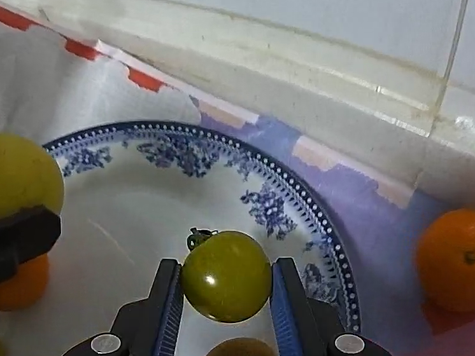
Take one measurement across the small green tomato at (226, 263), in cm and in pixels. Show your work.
Physical size ≈ 2.8 cm
Edge pixels: (223, 322), (229, 230)
Apparent size = √((229 - 223)² + (322 - 230)²) = 92 px
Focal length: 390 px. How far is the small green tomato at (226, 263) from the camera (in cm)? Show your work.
Distance from the camera = focal length × physical size / apparent size = 390 × 2.8 / 92 = 11.9 cm
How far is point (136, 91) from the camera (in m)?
0.22
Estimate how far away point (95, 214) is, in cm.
19.2
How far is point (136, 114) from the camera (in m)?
0.22
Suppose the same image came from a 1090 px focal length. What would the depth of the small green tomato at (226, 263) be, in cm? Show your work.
Distance from the camera = focal length × physical size / apparent size = 1090 × 2.8 / 92 = 33.2 cm
